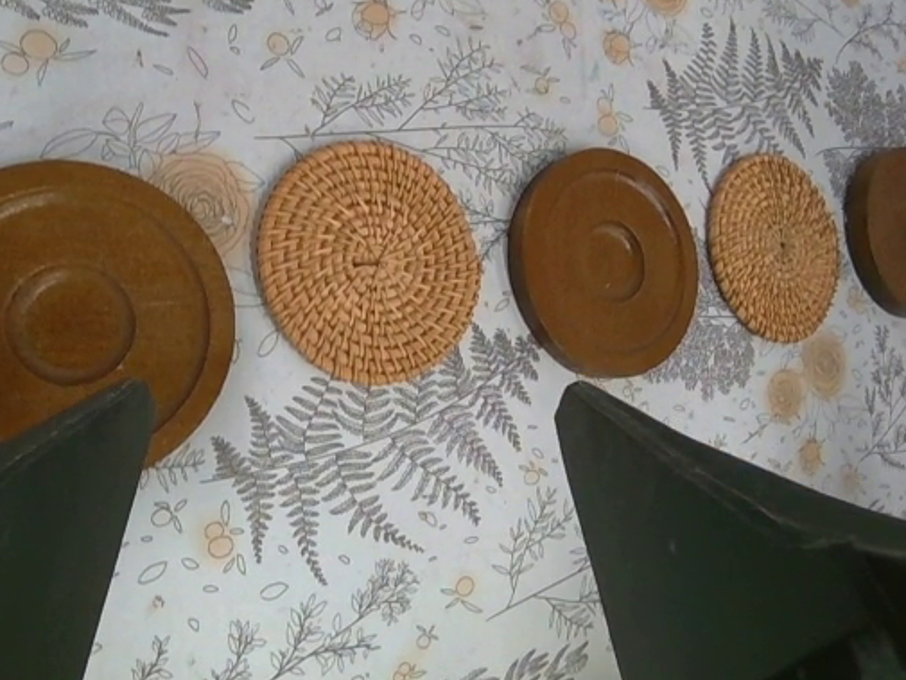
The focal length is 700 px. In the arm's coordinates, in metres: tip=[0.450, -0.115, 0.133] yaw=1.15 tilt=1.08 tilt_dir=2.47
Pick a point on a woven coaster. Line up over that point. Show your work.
Woven coaster: pixel (368, 255)
Where the gripper would land: (218, 404)
Offset right in the picture ≈ 0.057 m
Offset up in the picture ≈ 0.059 m
Picture right, in the arm's axes = (cos(yaw), sin(yaw)) = (cos(1.15), sin(1.15)) = (0.408, 0.913)
Picture up, in the arm's axes = (-sin(yaw), cos(yaw)) = (-0.913, 0.408)
Move = offset right * picture right + offset up * picture up = 0.057 * (0.408, 0.913) + 0.059 * (-0.913, 0.408) = (-0.031, 0.076) m
New position = tip + move = (0.450, -0.115) + (-0.031, 0.076) = (0.419, -0.039) m
Distance to move = sqrt((-0.031)^2 + 0.076^2) = 0.082 m
Lined up already (within 0.02 m)? 0.082 >= 0.02, so no
